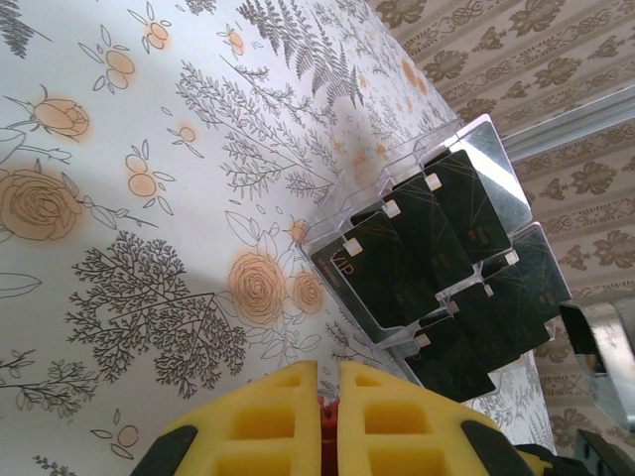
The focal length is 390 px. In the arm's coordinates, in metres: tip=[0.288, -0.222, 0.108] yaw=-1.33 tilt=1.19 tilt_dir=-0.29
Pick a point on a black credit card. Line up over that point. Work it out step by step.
Black credit card: pixel (382, 273)
Where the gripper would land: (136, 402)
Gap right in the image ≈ 0.131 m
Gap up in the image ≈ 0.083 m
Image right, in the arm's axes = (cos(yaw), sin(yaw)) = (cos(-1.33), sin(-1.33)) = (0.238, -0.971)
Image up, in the arm's axes = (-sin(yaw), cos(yaw)) = (0.971, 0.238)
Move = gap right × image right + gap up × image up = 0.131 × (0.238, -0.971) + 0.083 × (0.971, 0.238) = (0.112, -0.107) m
New position = tip + move = (0.288, -0.222) + (0.112, -0.107) = (0.400, -0.329) m
Length of the move = √(0.112² + (-0.107)²) = 0.155 m
Lined up already (within 0.02 m)? 0.155 ≥ 0.02, so no
